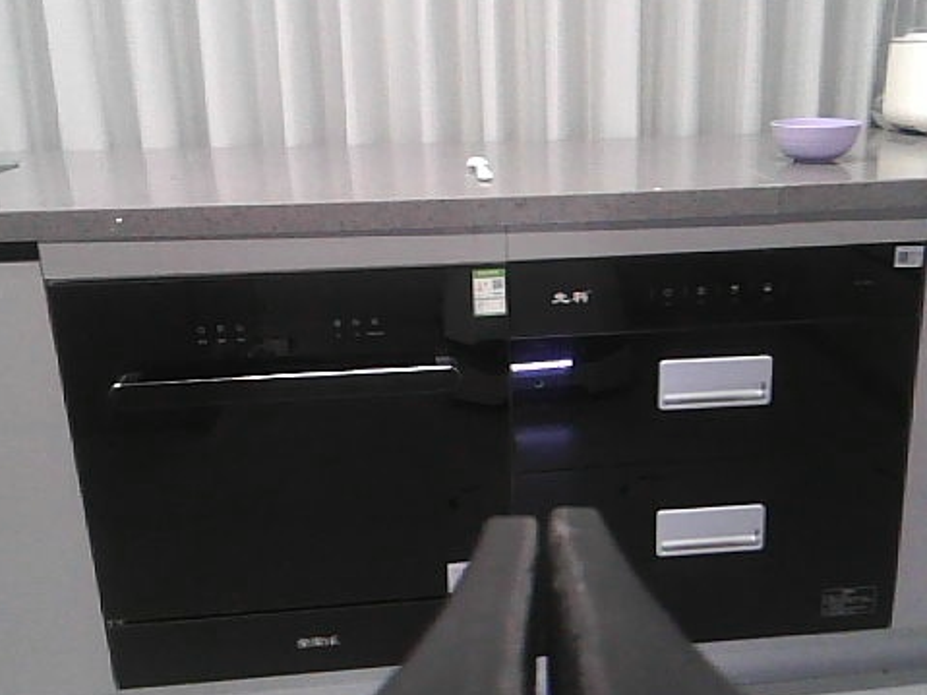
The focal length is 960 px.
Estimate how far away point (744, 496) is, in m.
1.414
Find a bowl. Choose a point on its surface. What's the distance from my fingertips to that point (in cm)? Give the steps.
Where the fingertips would meet: at (538, 573), depth ≈ 12.0 cm
Bowl: at (804, 138), depth ≈ 140.9 cm
Ahead = object depth − fingertip depth = 140.9 − 12.0 = 128.9 cm
Right of the fingertips ≈ 39.1 cm
Down from the fingertips ≈ -31.6 cm
Total distance = √(ahead² + right² + down²) = √(128.9² + 39.1² + (-31.6)²) = 138.4 cm
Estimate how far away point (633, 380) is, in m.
1.335
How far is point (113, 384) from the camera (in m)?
1.243
